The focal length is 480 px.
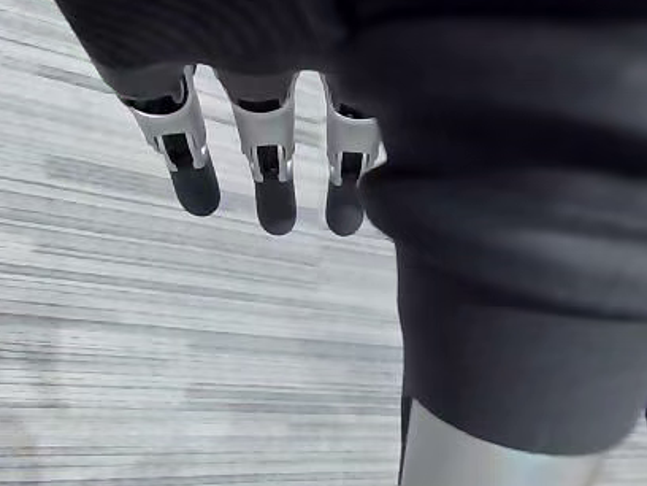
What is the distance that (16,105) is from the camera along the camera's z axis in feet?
1.932

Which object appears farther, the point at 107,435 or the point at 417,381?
the point at 107,435

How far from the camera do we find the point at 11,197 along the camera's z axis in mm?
559

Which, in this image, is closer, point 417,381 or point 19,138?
point 417,381

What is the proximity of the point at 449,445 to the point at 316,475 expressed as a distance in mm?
574

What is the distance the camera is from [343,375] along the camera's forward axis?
0.619 metres

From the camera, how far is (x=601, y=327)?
54 mm

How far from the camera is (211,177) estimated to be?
180mm

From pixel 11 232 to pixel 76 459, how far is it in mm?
248

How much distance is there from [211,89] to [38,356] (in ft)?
1.266

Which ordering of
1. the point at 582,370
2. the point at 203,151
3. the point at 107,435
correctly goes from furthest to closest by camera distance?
the point at 107,435, the point at 203,151, the point at 582,370

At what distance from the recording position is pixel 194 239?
60.9 centimetres

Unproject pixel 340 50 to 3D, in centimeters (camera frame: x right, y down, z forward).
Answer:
(0.2, -2.4, 6.4)

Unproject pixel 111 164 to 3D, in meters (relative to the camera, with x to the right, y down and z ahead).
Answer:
(-0.245, -0.089, 0.604)

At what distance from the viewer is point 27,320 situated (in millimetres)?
528

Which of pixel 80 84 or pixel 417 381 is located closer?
pixel 417 381

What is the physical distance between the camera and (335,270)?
26.01 inches

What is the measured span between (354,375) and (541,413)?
23.12 inches

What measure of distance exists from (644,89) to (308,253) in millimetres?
611

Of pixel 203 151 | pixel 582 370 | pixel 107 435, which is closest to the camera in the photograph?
pixel 582 370

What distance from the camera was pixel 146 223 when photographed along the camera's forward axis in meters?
0.596

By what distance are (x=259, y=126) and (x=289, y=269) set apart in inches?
19.21

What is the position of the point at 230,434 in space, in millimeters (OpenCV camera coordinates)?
(-109, 225, 556)
